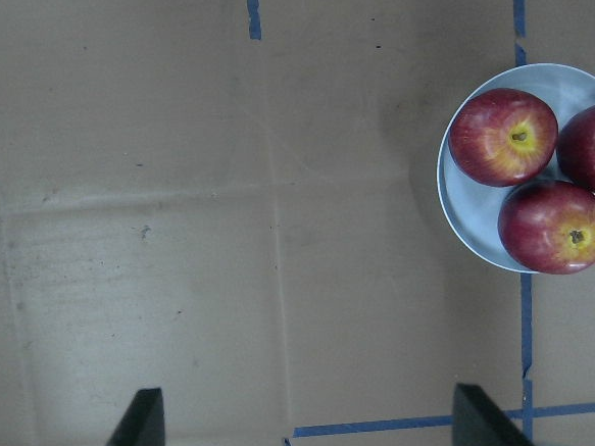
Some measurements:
- To center the gripper's aim on the plate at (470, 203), which vertical direction in the camera picture?
= up
- Report the horizontal and vertical correction that brings the gripper in line with the dark apple at (576, 144). Report lengths in cm.
= 23.5 right, 10.4 up
- Quick check: fingertips to the dark apple at (576, 144), along the approach axis, how far in cm? Number only.
= 23.0
- The plate, left or right of the fingertips, and how much in cm?
= 16.5 right
- Question for the scene: gripper goes 60 cm ahead in its facing direction — is the plate still beyond it? Yes or no?
= no
